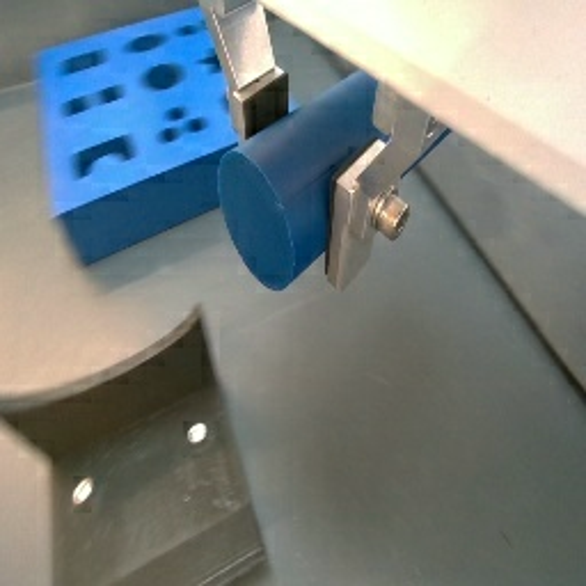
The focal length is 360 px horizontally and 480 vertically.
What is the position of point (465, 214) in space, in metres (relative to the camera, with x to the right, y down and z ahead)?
(0.171, -0.057, 0.339)

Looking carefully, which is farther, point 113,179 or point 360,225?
point 113,179

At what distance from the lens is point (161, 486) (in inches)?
9.17

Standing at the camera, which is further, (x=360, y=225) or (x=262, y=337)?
(x=262, y=337)

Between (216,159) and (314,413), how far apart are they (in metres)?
0.192

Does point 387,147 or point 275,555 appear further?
point 275,555

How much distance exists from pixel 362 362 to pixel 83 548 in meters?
0.210

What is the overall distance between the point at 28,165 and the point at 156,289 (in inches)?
8.50

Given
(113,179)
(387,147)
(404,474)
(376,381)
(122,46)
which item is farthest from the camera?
(122,46)

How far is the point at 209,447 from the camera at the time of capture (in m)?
0.244

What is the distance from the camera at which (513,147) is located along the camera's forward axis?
60 millimetres

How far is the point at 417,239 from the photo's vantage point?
0.341 meters

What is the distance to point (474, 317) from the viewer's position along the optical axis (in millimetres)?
301

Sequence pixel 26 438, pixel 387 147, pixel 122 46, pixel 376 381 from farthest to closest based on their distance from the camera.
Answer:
1. pixel 122 46
2. pixel 376 381
3. pixel 26 438
4. pixel 387 147

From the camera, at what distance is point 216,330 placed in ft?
0.971

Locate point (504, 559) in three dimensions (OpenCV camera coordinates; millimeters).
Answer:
(136, 124, 220)

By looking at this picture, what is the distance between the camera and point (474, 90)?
61 millimetres

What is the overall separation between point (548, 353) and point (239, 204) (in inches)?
11.18

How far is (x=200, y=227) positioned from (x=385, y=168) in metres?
0.272

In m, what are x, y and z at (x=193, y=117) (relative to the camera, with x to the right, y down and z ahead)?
(-0.091, -0.128, 0.347)

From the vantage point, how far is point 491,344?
28.9cm

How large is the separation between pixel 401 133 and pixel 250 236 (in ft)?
0.188

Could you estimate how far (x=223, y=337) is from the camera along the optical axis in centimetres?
29.3
